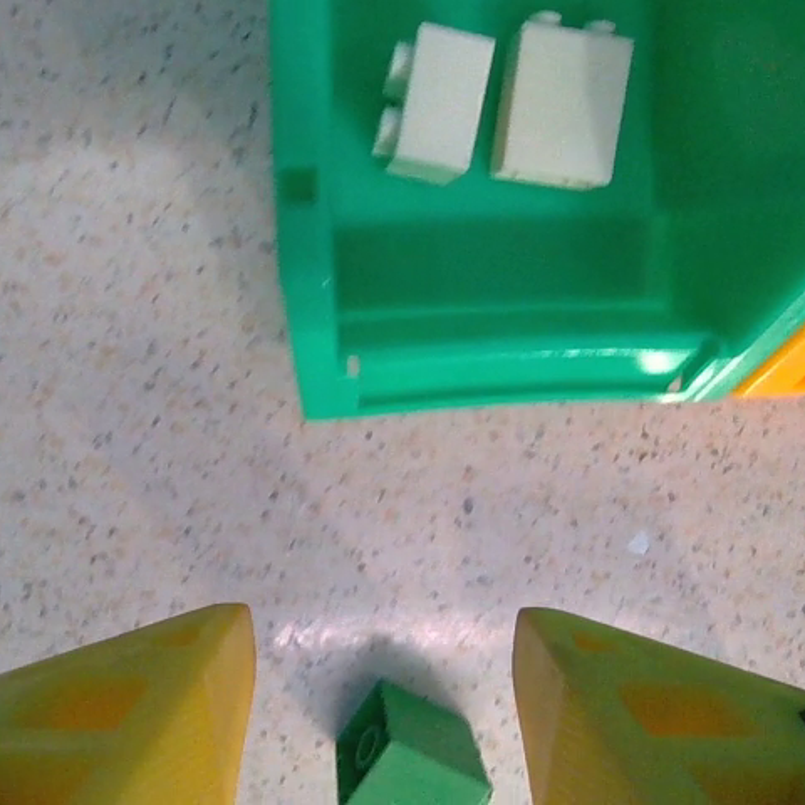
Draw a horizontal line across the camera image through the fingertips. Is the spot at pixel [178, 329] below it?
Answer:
No.
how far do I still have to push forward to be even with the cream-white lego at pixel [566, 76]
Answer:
13.2 cm.
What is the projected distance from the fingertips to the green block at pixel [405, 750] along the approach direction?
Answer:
6.2 cm.
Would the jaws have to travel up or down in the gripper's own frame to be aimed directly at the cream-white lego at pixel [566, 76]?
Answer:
Up.
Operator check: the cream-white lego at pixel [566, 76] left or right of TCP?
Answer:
Right.
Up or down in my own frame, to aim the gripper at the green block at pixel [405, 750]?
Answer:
Down.
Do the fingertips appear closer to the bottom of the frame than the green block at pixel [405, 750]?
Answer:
No.
